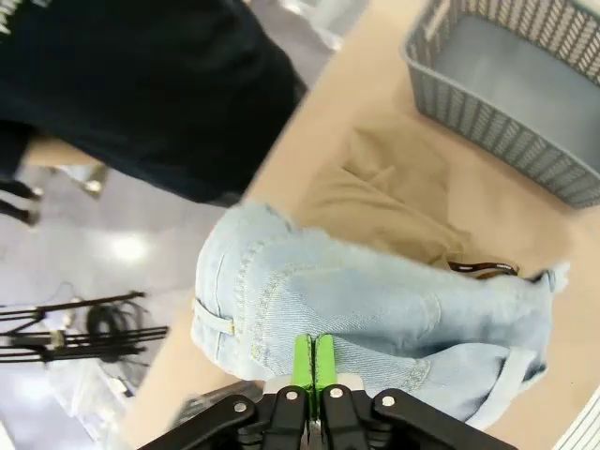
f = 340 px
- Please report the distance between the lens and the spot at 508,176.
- It's about 38.0 centimeters away.
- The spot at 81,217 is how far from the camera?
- Somewhere near 161.5 centimeters.
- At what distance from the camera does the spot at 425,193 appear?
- The camera is 39.2 centimeters from the spot at 425,193.
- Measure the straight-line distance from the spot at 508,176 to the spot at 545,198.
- About 6.1 centimeters apart.
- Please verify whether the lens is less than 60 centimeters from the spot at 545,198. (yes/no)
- yes
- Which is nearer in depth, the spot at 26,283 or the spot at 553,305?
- The closer one is the spot at 553,305.
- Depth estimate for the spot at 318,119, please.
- I'd say 45.2 centimeters.
